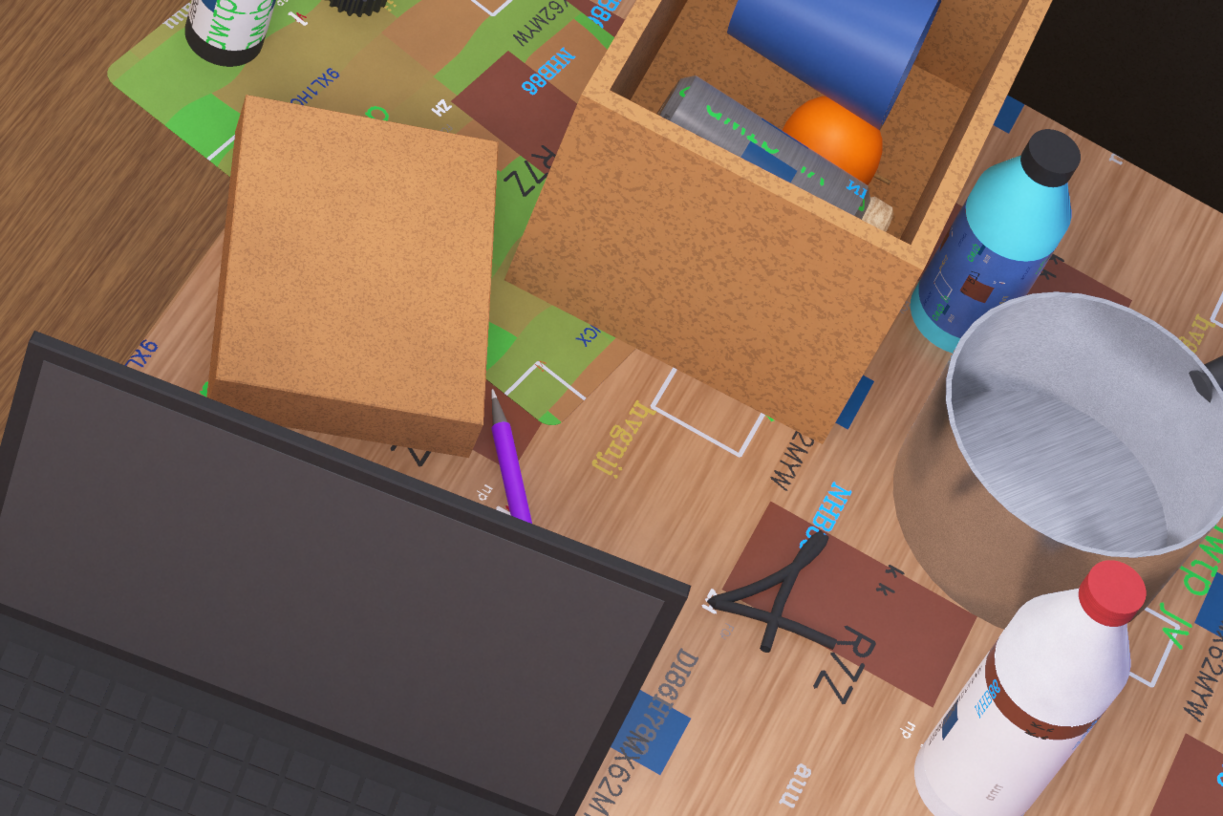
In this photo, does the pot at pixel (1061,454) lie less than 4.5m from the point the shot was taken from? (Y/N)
Y
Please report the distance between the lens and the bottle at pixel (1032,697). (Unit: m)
1.8m
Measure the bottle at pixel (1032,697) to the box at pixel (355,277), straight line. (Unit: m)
0.4m
